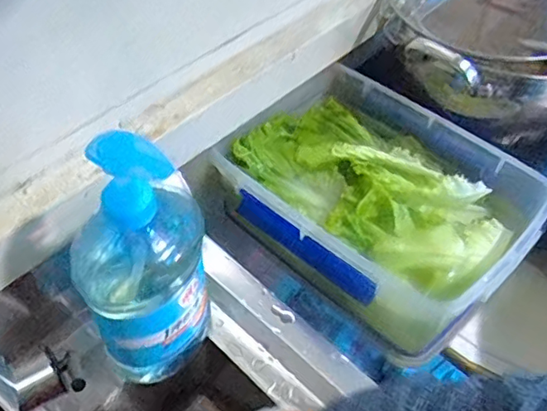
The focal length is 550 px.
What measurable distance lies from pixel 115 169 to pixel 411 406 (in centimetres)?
23.8

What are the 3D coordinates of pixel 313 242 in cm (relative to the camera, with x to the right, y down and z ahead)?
(3.7, 3.4, 51.1)

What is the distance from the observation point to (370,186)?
574mm

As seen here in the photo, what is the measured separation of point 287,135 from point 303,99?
0.050 meters

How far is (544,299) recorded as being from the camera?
1.997ft

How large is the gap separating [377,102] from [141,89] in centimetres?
28.9

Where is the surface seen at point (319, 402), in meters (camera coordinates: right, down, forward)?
(0.041, 0.175, 0.491)

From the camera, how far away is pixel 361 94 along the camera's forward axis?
2.149ft

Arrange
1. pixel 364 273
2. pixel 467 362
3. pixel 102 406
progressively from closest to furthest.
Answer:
1. pixel 364 273
2. pixel 467 362
3. pixel 102 406

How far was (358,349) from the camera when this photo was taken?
561 millimetres

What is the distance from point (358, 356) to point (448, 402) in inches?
9.12

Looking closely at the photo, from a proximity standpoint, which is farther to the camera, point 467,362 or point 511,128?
point 511,128

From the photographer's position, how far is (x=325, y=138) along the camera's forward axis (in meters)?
0.635

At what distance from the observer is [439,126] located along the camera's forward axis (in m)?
0.601

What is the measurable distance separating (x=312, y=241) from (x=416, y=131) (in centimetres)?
21.1

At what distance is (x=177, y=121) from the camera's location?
19.39 inches

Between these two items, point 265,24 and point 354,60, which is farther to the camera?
point 354,60

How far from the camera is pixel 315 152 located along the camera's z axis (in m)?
0.617

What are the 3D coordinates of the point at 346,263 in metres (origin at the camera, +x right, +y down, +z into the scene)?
(0.066, 0.053, 0.498)

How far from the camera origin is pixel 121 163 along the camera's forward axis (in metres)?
0.331

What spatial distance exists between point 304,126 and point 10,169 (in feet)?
1.117

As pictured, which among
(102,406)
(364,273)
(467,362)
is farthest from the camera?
(102,406)

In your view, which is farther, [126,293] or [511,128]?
[511,128]
